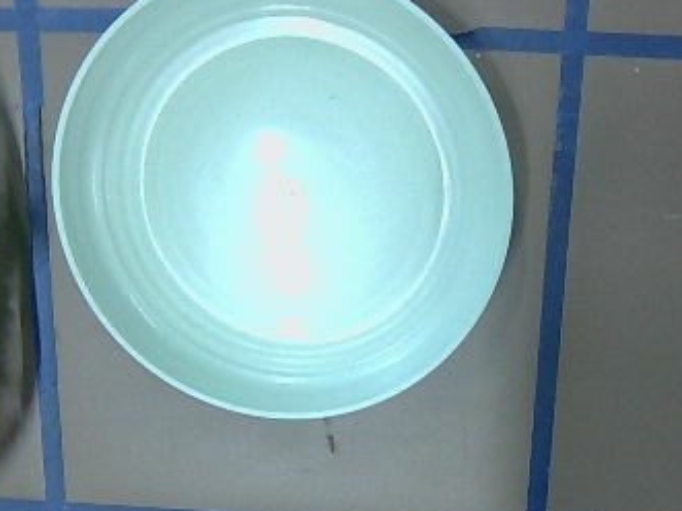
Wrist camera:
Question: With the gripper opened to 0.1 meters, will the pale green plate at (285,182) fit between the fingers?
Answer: nope

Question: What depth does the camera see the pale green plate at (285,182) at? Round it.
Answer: 43 centimeters

